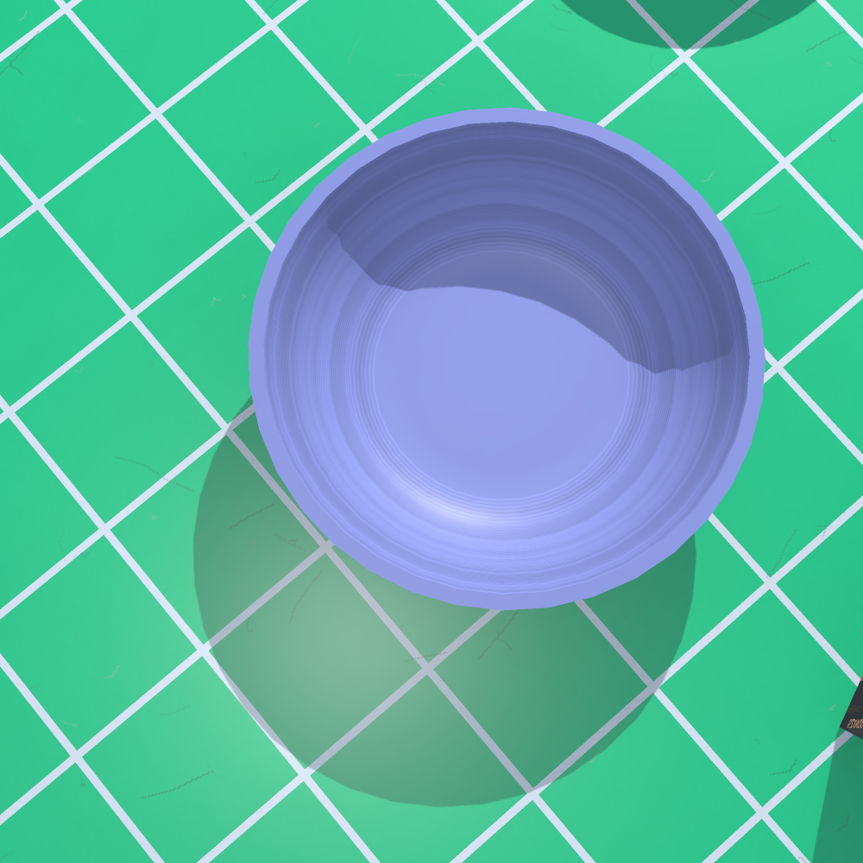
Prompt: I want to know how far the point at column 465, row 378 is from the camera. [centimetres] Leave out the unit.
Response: 29.1

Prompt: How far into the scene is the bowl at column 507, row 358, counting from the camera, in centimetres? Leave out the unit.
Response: 29.2

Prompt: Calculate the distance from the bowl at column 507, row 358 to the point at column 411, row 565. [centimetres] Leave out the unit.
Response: 5.2

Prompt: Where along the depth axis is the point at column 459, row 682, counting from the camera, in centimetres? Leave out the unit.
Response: 28.3

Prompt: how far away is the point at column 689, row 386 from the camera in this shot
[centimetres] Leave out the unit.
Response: 28.3

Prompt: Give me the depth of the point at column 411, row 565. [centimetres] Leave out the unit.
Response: 26.7

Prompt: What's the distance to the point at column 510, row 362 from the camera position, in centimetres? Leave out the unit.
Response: 29.2

